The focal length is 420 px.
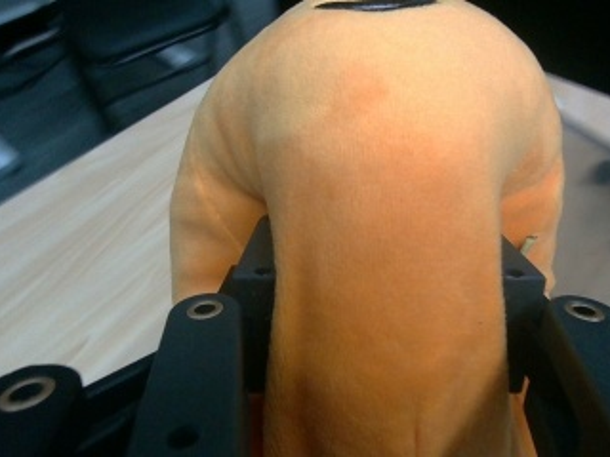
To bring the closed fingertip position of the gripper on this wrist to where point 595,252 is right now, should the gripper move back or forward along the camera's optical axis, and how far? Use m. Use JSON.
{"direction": "forward", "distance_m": 0.231}

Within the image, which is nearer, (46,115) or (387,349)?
(387,349)

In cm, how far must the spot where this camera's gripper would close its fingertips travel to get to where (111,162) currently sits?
41.9

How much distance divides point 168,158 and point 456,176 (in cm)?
42.8

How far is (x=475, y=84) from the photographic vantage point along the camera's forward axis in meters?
0.076

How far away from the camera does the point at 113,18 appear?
107.7 cm

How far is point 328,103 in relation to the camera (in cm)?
7.4

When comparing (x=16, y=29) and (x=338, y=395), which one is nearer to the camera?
(x=338, y=395)

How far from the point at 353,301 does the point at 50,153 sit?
1639mm

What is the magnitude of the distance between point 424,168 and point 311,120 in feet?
0.072

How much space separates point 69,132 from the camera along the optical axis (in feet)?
4.934

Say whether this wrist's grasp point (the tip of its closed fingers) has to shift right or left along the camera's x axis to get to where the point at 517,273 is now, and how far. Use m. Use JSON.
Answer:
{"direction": "right", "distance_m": 0.025}

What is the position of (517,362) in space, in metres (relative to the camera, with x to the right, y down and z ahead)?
(0.041, 0.026, 0.077)

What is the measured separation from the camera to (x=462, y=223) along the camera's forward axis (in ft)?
0.229

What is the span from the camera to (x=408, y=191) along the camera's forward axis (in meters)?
0.069

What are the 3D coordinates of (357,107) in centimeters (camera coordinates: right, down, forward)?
(0.9, -2.1, 7.2)

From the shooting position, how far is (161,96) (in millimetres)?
1579

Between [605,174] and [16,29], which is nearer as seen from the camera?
[605,174]

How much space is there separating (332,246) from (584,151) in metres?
0.458

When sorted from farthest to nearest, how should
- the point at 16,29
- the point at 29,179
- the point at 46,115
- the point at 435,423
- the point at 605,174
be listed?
1. the point at 16,29
2. the point at 46,115
3. the point at 29,179
4. the point at 605,174
5. the point at 435,423

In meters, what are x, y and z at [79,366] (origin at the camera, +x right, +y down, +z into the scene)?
(-0.169, 0.104, 0.321)

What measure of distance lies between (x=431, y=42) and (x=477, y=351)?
0.058m

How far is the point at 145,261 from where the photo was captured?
37.5cm

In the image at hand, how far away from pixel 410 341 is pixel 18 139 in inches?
70.36

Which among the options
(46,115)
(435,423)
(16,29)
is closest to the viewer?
(435,423)

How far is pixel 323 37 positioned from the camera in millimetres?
80

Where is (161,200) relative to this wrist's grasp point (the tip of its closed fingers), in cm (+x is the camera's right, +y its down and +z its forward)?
(-15.8, -3.5, 30.6)
